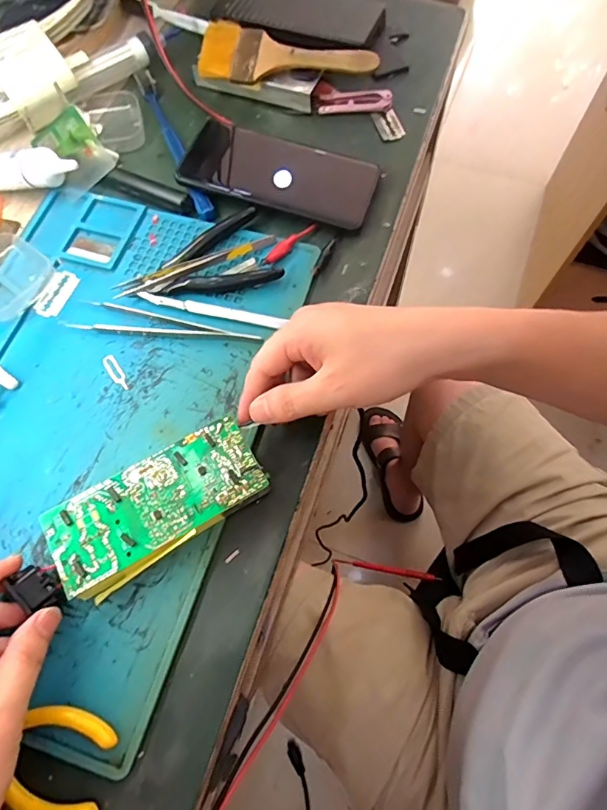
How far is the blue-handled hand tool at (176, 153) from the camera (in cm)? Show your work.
Edges: (141, 74), (210, 221)
True size parallel to the image plane ≈ 14.8 cm
Size in the image = sqrt((210 - 141)^2 + (221 - 74)^2) = 162 px
Focal length ≈ 470 px
Distance = focal length * true size / size in the image = 470 * 14.8 / 162 = 42.9 cm
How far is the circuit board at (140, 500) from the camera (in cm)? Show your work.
Edges: (56, 567), (252, 452)
True size parallel to the image plane ≈ 14.6 cm
Size in the image = sqrt((252 - 56)^2 + (567 - 452)^2) = 227 px
Distance = focal length * true size / size in the image = 470 * 14.6 / 227 = 30.2 cm
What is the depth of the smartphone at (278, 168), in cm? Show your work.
Edges: (188, 149), (372, 200)
True size parallel to the image plane ≈ 16.5 cm
Size in the image = sqrt((372 - 188)^2 + (200 - 149)^2) = 191 px
Distance = focal length * true size / size in the image = 470 * 16.5 / 191 = 40.6 cm
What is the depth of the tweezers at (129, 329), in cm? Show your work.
Edges: (68, 323), (262, 339)
True size parallel to the image plane ≈ 14.9 cm
Size in the image = sqrt((262 - 68)^2 + (339 - 323)^2) = 195 px
Distance = focal length * true size / size in the image = 470 * 14.9 / 195 = 35.9 cm
